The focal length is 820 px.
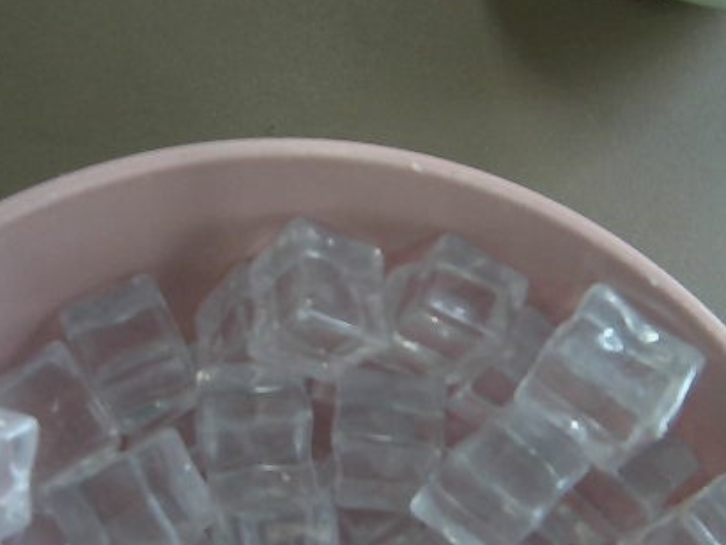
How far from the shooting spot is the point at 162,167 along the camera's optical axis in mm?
146

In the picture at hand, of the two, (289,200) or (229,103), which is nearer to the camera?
(289,200)

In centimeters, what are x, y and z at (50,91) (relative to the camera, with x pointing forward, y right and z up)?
(23.5, -9.0, 5.2)

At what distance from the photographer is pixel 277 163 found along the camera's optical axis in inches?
5.94

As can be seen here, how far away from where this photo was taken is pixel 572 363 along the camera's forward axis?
15.3 centimetres

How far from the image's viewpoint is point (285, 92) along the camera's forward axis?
0.250 meters

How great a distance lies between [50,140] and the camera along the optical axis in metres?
0.231

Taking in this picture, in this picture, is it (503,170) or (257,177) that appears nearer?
(257,177)

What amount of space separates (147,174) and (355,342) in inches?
1.97

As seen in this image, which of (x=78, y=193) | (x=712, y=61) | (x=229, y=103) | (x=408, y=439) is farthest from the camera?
(x=712, y=61)

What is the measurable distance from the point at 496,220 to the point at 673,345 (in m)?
0.039

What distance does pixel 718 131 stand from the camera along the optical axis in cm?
28.0

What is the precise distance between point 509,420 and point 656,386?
27mm

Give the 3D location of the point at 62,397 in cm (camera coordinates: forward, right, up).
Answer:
(15.7, -5.9, -2.4)

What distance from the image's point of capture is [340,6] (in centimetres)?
26.2

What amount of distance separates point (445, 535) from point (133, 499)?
63 mm

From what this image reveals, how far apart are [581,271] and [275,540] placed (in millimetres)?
81

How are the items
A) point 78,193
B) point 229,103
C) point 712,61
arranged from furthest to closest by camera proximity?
1. point 712,61
2. point 229,103
3. point 78,193

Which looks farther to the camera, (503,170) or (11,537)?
(503,170)

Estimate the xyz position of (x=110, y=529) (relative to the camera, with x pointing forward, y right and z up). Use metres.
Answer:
(0.159, -0.050, -0.051)

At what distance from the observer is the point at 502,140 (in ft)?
0.859

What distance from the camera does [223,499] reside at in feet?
0.538
